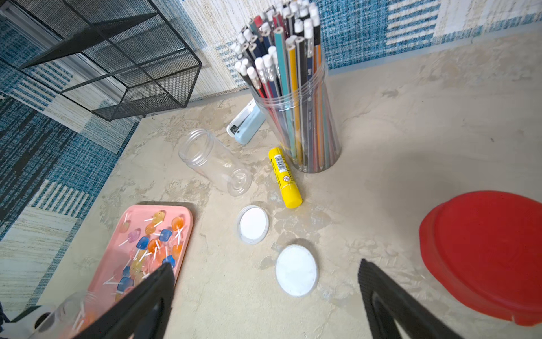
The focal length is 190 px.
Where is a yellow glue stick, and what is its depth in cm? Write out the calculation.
Location: (284, 176)
Opposite edges: (273, 148), (296, 207)
Size in the image = sqrt((296 - 273)^2 + (207 - 148)^2) = 63 px
Physical size ≈ 10.0 cm
Distance from the camera = focal length * physical size / size in the image = 190 * 10.0 / 63 = 30.2 cm
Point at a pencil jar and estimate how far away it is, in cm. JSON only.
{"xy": [299, 117], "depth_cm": 21.0}
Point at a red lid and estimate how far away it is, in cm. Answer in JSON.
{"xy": [484, 258], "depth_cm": 11.5}
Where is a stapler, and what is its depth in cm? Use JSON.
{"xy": [246, 126], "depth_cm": 37.4}
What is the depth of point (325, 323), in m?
0.21
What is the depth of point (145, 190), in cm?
46.7
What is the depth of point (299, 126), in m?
0.22
